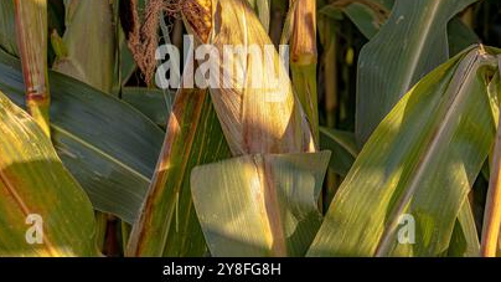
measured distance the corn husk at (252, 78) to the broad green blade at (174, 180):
15.2 cm.
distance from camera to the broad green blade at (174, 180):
123.5 cm.
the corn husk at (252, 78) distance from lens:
113.7 cm.
